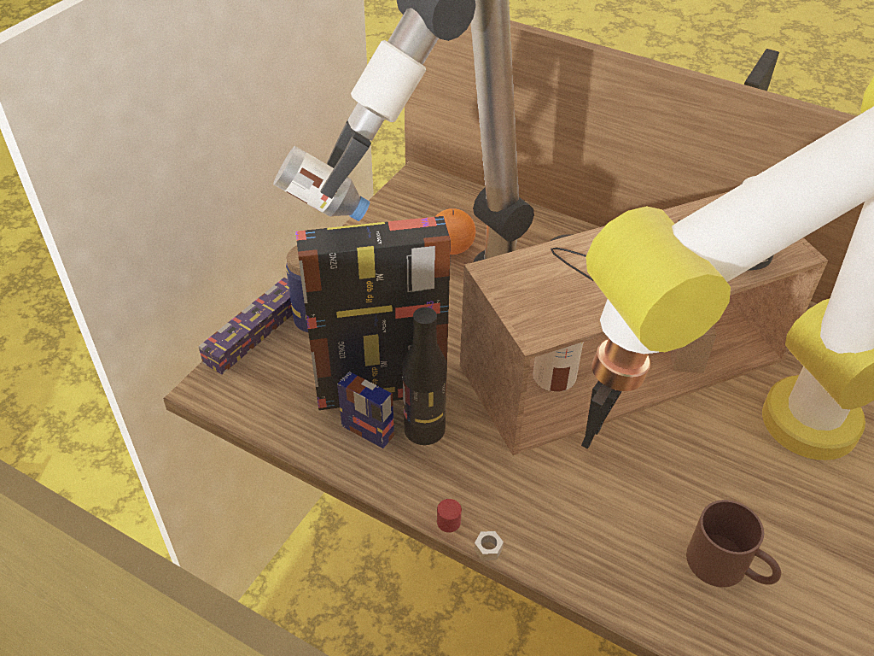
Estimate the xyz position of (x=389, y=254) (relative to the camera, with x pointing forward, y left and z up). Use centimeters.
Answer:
(111.1, 5.9, 9.3)

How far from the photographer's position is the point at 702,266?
2.812 feet

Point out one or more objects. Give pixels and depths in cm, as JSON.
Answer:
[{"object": "mug", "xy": [731, 535], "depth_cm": 114.8}, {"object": "bottle", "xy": [424, 382], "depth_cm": 116.3}]

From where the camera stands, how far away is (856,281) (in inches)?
41.65

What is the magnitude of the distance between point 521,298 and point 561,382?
0.617 feet

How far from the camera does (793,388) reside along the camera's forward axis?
1268 mm

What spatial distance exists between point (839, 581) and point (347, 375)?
2.263ft

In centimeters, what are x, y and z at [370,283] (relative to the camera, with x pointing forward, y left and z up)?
(114.1, 8.5, 5.8)

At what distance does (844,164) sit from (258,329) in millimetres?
861

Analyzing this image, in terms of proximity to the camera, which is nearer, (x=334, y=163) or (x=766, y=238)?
(x=766, y=238)

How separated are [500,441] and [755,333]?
18.40 inches

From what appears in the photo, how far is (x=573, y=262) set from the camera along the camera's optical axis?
122.5 centimetres

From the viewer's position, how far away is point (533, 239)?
62.23 inches

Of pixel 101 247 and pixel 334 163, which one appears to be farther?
pixel 101 247

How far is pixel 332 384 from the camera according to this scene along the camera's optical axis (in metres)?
1.267

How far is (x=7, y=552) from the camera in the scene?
2.399 ft

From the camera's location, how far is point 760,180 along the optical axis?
0.892 m
